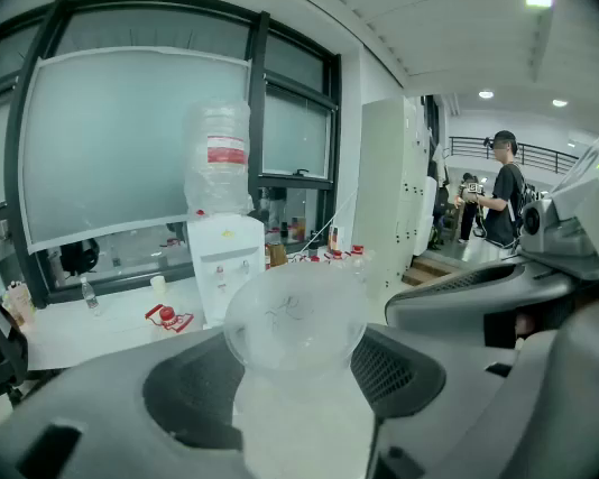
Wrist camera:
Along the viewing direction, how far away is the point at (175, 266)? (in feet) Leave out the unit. 3.4
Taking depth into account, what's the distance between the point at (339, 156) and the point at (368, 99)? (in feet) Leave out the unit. 2.2
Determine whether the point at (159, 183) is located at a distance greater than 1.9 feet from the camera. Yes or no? yes
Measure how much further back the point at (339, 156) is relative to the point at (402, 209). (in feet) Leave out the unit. 1.0
